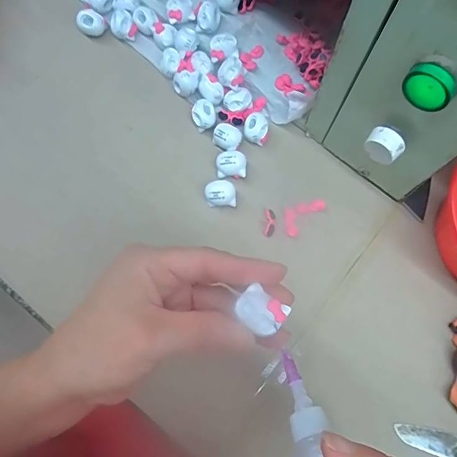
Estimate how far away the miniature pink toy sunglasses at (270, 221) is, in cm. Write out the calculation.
Edges: (270, 209), (268, 237)
True size ≈ 2.4 cm
Size in the image = sqrt((270 - 268)^2 + (237 - 209)^2) = 28 px
Focal length ≈ 420 px
Depth = focal length * true size / size in the image = 420 * 2.4 / 28 = 36.0 cm
